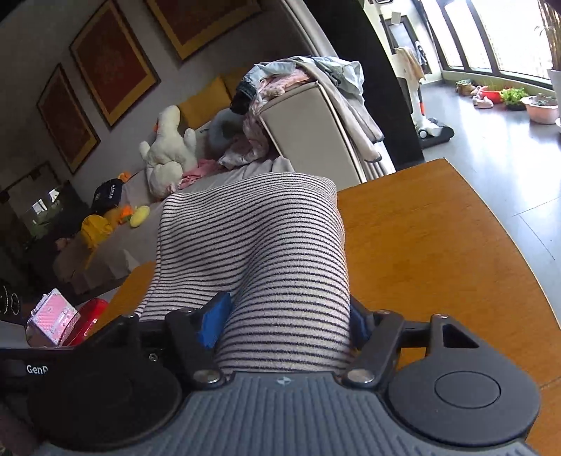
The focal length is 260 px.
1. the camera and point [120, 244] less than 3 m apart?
yes
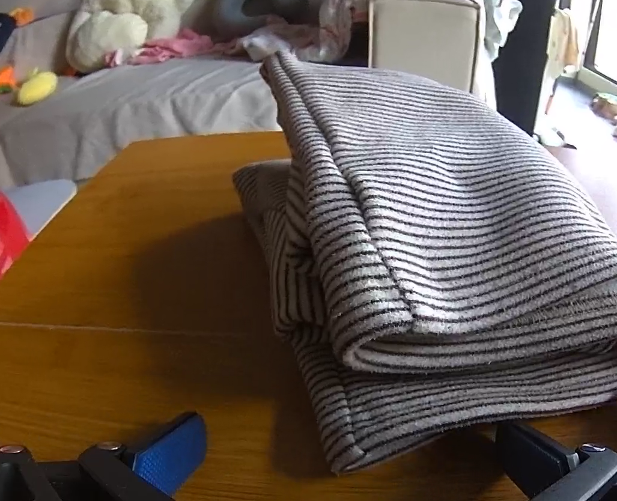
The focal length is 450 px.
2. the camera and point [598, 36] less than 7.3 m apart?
yes
